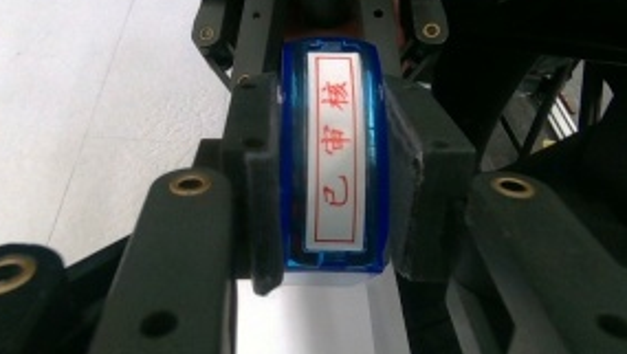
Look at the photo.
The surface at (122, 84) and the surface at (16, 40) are 10 cm apart.
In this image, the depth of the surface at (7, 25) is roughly 37 cm.
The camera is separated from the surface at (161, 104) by 34 cm.
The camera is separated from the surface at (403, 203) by 9 cm.
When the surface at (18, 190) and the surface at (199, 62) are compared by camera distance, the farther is the surface at (199, 62).
